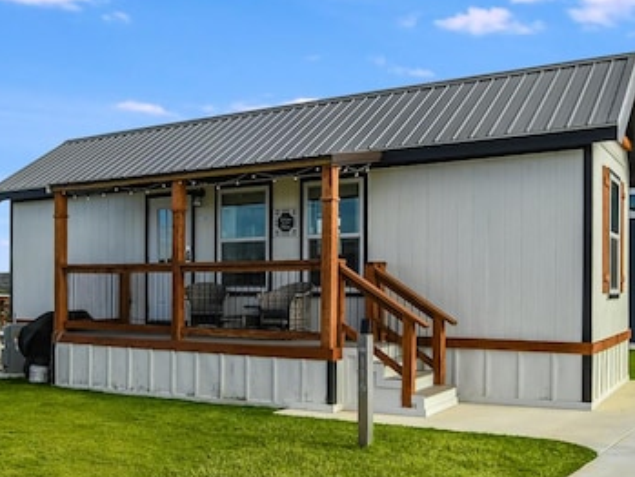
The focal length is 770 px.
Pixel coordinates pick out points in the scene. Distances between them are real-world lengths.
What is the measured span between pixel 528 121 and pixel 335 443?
469cm

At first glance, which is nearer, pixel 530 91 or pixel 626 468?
pixel 626 468

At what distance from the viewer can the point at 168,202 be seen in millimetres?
11910

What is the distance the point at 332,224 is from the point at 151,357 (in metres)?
3.15

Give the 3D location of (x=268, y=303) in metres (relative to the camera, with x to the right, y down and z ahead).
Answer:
(-0.64, 0.84, 9.88)

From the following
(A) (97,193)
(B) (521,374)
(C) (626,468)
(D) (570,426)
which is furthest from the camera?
(A) (97,193)

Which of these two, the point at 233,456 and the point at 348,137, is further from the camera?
the point at 348,137

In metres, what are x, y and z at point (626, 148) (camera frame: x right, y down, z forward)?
(4.49, -1.30, 11.56)

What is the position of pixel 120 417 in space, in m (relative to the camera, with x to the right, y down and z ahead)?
(-2.06, 1.87, 7.87)

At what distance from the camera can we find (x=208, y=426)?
739 centimetres

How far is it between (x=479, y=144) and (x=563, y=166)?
3.19 ft

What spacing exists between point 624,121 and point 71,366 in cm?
766

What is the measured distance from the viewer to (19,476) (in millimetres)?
5330

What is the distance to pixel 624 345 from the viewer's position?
11748 millimetres

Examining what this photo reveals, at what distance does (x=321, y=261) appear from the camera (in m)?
8.66

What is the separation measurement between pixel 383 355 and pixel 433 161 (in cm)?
247

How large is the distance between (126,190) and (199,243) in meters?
1.36

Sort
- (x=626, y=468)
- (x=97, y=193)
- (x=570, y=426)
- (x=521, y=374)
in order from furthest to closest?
(x=97, y=193), (x=521, y=374), (x=570, y=426), (x=626, y=468)

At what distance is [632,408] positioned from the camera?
29.7ft

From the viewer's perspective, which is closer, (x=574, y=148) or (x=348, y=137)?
(x=574, y=148)

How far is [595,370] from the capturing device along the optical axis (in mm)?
9123

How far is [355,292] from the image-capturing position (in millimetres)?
10201

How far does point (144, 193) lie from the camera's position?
12063 millimetres
